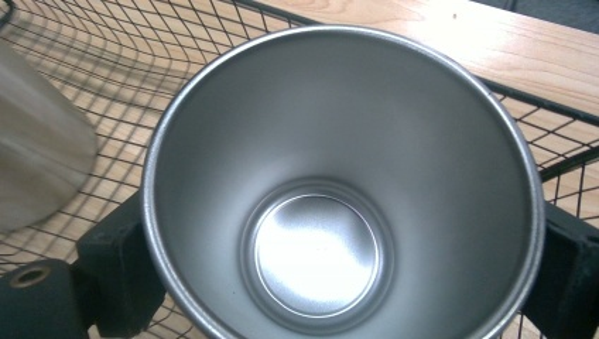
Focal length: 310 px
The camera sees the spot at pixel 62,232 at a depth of 172 millimeters.
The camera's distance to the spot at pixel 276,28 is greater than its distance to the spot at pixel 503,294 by 164 millimeters.
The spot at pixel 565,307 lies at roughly 62 millimeters from the camera.
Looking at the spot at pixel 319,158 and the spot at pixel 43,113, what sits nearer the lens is the spot at pixel 319,158.
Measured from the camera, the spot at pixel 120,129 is 196 millimeters away.
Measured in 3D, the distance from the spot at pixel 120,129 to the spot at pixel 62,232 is 69 millimeters.
